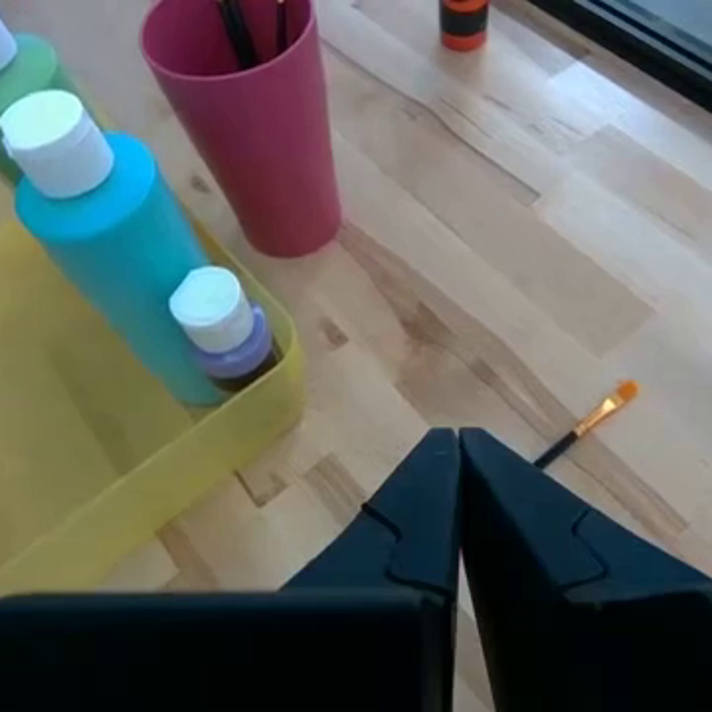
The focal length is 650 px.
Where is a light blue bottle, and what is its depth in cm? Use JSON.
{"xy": [97, 204], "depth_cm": 21.0}
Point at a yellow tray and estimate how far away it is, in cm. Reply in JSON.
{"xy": [8, 455], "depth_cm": 32.2}
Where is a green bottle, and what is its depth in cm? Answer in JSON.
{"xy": [0, 66], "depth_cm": 24.4}
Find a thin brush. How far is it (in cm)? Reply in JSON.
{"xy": [629, 388], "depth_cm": 31.5}
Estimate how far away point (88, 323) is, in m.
0.358
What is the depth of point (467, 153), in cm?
40.1
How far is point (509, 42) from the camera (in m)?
0.448
